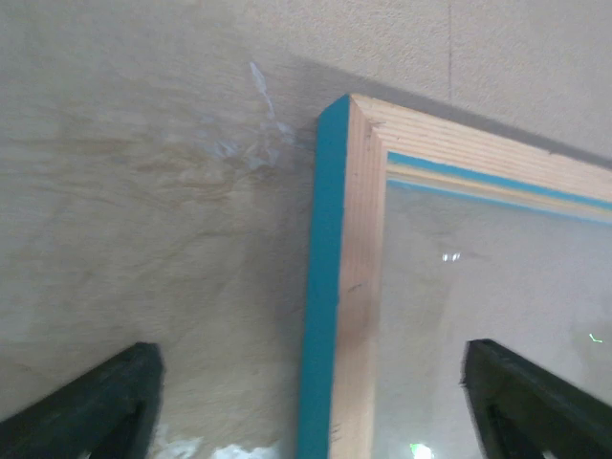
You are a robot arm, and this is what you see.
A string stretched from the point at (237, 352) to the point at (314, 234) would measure 4.2 cm.
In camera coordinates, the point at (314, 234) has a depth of 11.9 cm.
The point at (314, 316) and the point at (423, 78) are 10.2 cm apart.
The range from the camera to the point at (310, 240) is 12.0 cm.
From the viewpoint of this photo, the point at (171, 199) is 10.4 cm away.
